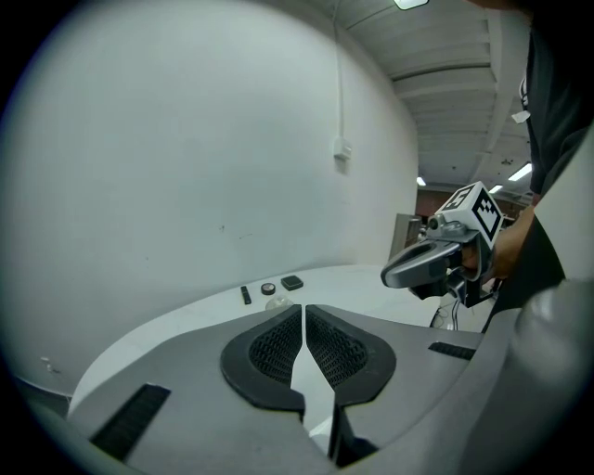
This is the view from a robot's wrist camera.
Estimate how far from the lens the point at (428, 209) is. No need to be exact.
roughly 418 centimetres

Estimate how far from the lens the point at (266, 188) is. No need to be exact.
roughly 46 centimetres

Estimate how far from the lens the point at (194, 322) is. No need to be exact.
roughly 28 centimetres

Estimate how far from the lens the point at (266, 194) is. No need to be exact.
roughly 47 centimetres

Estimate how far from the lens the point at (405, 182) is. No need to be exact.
roughly 131 centimetres

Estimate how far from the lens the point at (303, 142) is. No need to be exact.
roughly 50 centimetres

